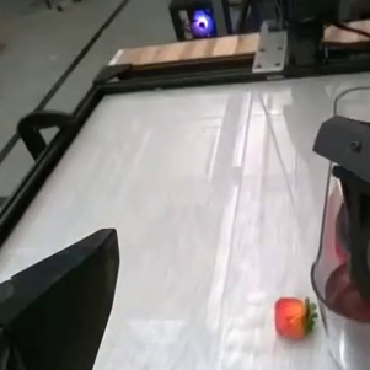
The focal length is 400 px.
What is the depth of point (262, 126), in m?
0.553
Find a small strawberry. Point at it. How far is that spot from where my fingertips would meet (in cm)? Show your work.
Where the fingertips would meet: pixel (243, 249), depth ≈ 11.0 cm
Small strawberry: pixel (295, 316), depth ≈ 32.1 cm
Ahead = object depth − fingertip depth = 32.1 − 11.0 = 21.1 cm
Right of the fingertips ≈ 6.2 cm
Down from the fingertips ≈ 9.2 cm
Straight-line distance = √(ahead² + right² + down²) = √(21.1² + 6.2² + 9.2²) = 23.8 cm
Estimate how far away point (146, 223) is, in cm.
46.6
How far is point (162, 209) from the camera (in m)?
0.477
